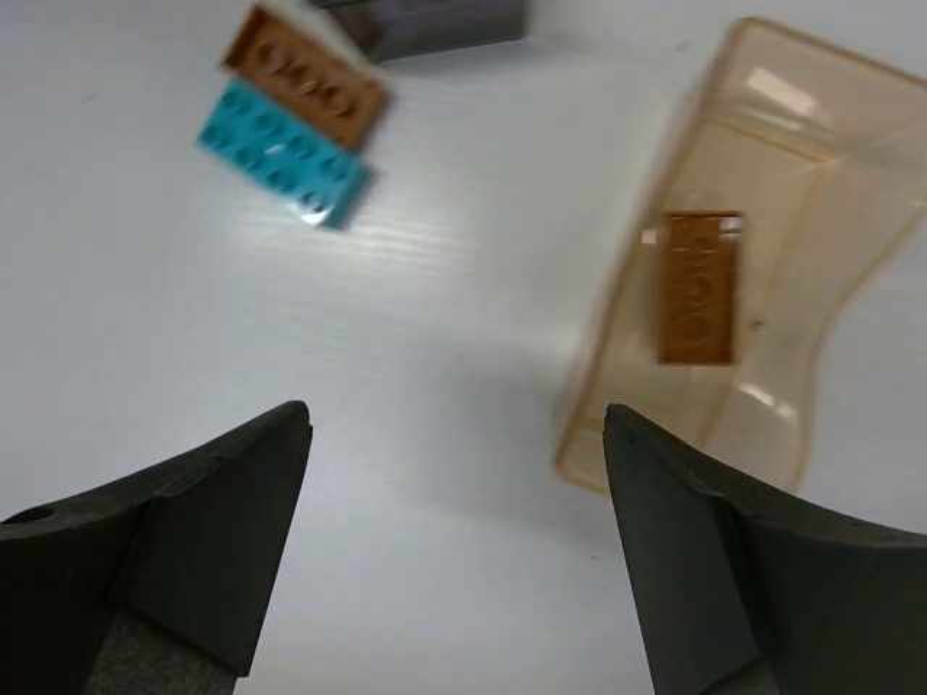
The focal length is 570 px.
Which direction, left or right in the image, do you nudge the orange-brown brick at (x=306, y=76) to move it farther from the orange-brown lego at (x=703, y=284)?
left
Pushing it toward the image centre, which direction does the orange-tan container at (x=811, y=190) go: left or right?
left
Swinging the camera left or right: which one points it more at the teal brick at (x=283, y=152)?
left
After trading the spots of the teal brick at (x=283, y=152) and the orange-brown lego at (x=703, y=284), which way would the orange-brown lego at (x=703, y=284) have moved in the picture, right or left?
left
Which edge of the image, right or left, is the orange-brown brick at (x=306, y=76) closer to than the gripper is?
left
